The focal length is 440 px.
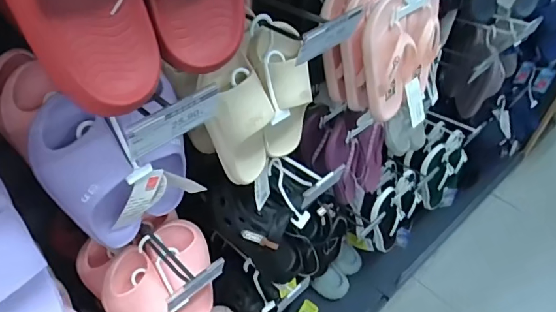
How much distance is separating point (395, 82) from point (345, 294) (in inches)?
36.42

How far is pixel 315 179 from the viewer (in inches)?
30.72

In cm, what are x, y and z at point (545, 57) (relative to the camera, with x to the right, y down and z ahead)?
(89.7, -33.8, 158.4)

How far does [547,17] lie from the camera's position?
141.5cm

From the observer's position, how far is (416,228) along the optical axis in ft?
5.288

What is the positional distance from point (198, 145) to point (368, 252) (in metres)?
1.013

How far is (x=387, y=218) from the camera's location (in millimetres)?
1360

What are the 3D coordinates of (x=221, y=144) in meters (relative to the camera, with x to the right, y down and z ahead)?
(-0.087, -0.018, 0.663)

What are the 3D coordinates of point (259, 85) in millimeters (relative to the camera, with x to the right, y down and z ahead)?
(-28, -105, 642)

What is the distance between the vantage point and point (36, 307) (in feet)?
1.653

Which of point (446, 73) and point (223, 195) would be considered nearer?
point (223, 195)

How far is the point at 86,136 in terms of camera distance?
1.768 ft

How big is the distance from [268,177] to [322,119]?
0.795 ft

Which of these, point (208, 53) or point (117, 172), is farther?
point (117, 172)

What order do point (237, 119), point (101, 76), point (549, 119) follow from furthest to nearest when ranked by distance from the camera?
1. point (549, 119)
2. point (237, 119)
3. point (101, 76)

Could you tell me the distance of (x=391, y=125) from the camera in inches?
44.92

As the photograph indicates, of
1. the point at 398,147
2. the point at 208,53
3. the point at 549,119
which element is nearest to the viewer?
the point at 208,53

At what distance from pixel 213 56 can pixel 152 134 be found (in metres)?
0.091

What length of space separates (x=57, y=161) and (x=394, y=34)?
1.829 ft

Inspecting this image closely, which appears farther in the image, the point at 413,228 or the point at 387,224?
the point at 413,228

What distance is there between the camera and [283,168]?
2.832 feet

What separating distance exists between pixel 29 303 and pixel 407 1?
71.4 cm

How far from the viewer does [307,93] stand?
0.705 m
